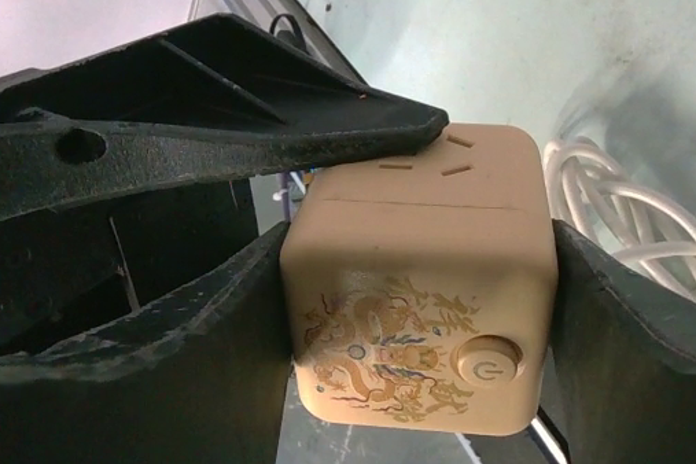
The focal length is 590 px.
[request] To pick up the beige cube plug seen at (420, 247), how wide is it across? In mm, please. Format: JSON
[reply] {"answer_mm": 54}
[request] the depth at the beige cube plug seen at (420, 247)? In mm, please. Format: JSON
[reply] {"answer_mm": 113}
